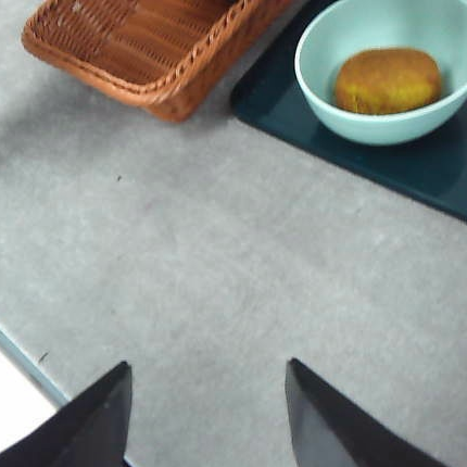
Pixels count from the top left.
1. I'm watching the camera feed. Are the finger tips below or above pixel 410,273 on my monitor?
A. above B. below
B.
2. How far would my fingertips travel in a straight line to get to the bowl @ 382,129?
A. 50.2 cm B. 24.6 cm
B.
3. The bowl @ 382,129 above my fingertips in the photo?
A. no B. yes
B.
